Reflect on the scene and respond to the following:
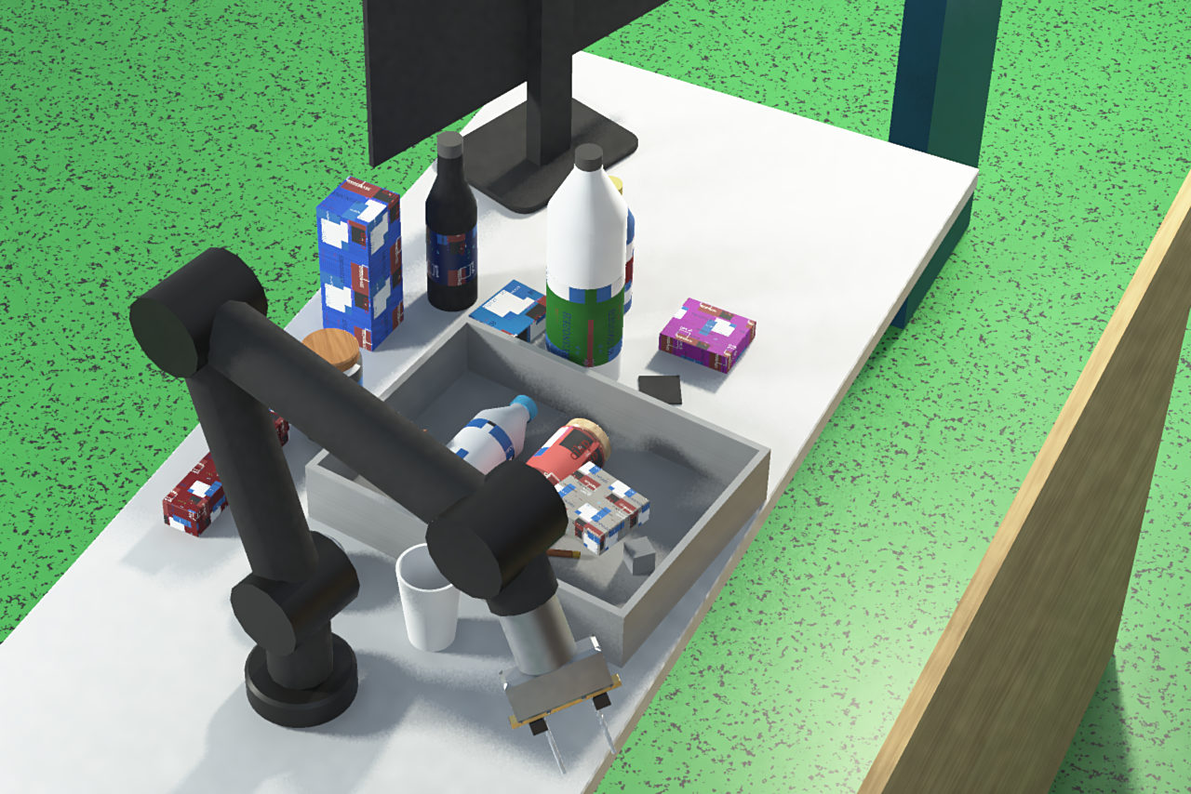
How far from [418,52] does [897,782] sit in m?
1.095

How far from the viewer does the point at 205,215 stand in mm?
4504

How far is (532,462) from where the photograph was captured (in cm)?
286.9

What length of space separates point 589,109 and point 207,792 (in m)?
1.191

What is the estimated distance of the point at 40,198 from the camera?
4.528m

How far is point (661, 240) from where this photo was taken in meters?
3.260

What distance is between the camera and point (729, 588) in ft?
12.730

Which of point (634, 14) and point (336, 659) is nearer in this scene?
point (336, 659)

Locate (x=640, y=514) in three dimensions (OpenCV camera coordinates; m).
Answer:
(0.048, 0.124, 2.813)

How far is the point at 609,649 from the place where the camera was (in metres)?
2.727

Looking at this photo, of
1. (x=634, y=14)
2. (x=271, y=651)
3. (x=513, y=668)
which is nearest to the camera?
(x=513, y=668)

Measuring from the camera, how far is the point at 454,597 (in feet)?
8.851

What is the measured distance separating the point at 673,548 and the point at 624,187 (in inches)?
25.16

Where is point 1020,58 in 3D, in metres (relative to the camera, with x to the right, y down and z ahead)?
(0.781, -0.623, 4.905)

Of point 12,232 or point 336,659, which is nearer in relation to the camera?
point 336,659

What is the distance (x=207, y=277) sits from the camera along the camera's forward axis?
7.941ft

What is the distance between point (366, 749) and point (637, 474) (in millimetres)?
484

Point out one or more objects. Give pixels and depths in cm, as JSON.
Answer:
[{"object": "box", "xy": [707, 335], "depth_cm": 309.0}, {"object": "tile", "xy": [662, 388], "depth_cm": 305.4}]
